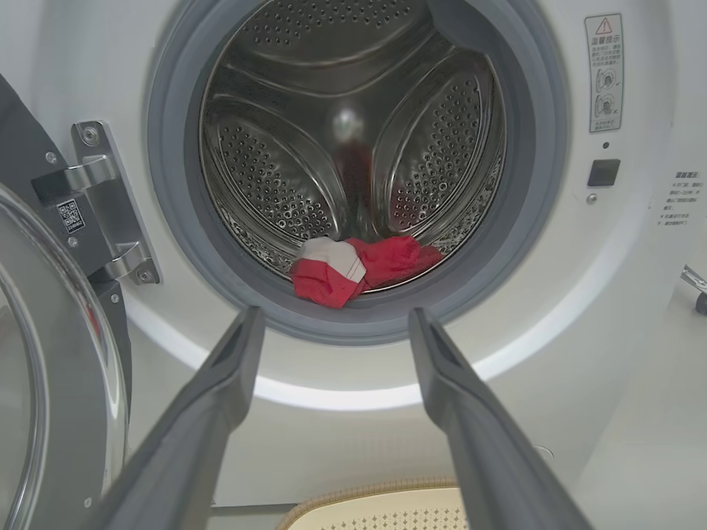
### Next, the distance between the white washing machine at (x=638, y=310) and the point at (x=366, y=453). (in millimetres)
about 318 millimetres

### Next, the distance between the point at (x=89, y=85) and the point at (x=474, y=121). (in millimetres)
about 489 millimetres

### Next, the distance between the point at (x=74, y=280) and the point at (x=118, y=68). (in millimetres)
about 146 millimetres

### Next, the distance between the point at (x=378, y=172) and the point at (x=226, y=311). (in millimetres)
about 345 millimetres

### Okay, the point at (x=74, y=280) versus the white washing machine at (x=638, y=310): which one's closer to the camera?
the point at (x=74, y=280)

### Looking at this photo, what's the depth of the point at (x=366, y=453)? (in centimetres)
about 42.6 centimetres

